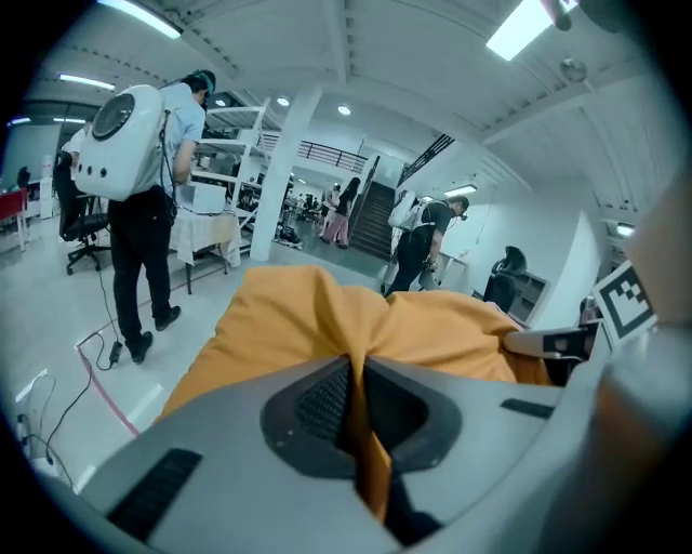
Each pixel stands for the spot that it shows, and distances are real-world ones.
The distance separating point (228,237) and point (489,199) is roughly 4.51 metres.
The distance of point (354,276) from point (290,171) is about 1.71 metres.
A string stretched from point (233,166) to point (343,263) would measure 2.17 metres.
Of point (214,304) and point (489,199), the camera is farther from point (489,199).
